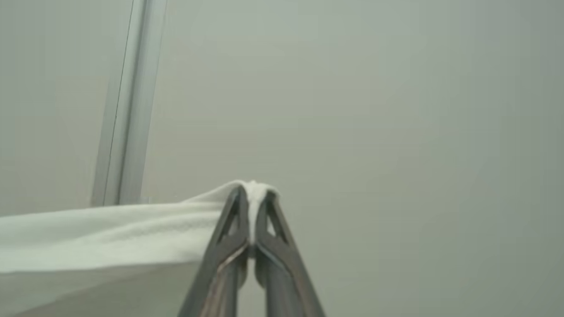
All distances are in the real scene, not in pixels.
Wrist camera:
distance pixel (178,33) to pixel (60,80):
0.210 m
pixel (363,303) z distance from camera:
0.455 m
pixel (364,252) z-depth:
0.470 m
